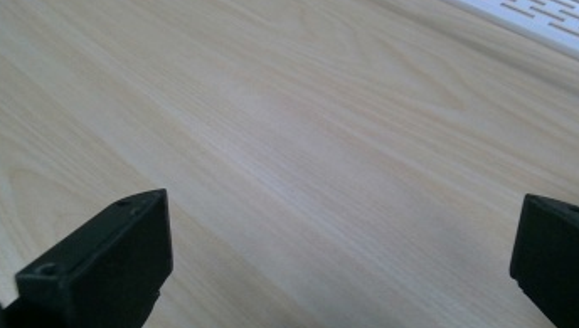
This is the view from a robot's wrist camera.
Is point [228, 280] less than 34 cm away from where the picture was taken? Yes
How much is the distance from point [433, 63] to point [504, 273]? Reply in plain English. The estimated distance from point [504, 273] to point [433, 63] is 12.2 cm.
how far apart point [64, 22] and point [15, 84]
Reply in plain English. Measured in 3D, the distance from point [64, 22] to point [15, 84] is 5.6 cm.
